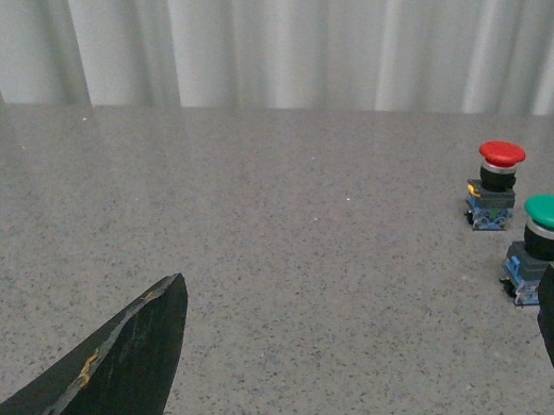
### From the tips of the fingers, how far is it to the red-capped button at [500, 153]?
about 11.8 in

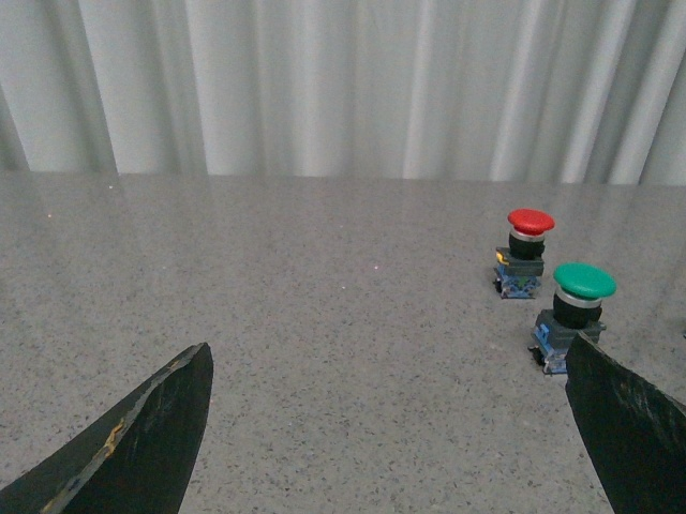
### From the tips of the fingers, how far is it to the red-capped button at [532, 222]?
about 11.9 in

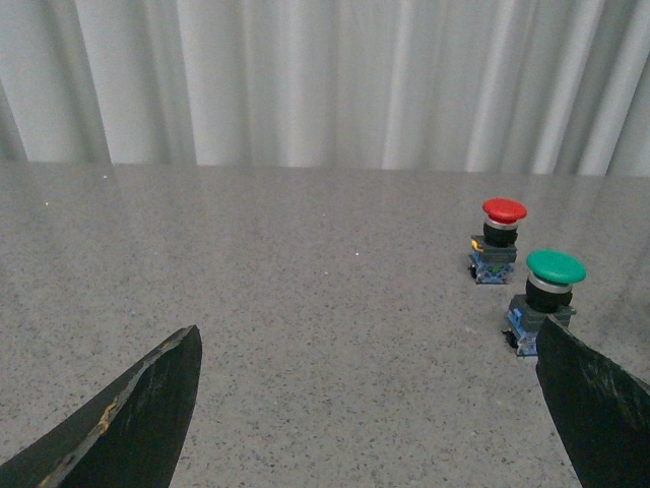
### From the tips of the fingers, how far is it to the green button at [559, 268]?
about 9.1 in

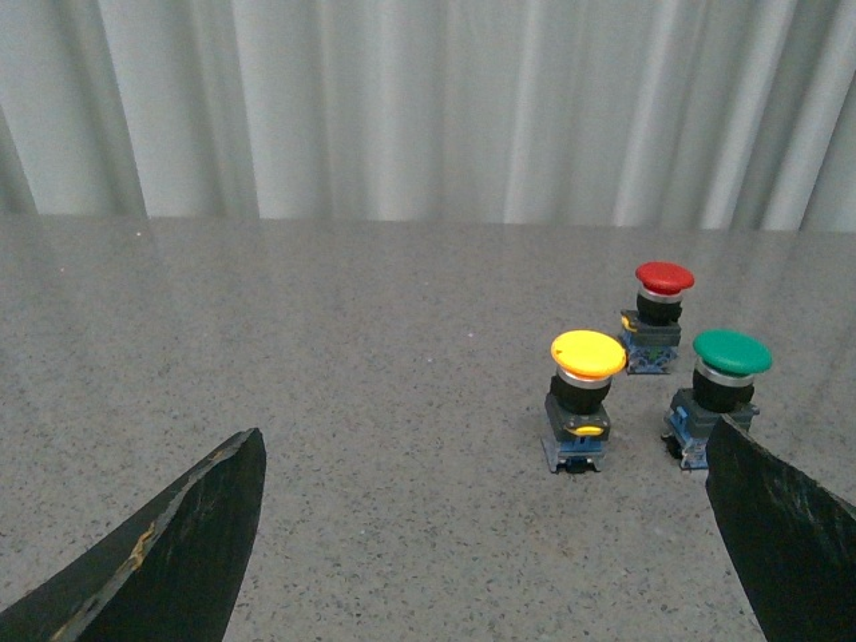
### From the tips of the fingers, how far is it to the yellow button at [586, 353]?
about 7.3 in

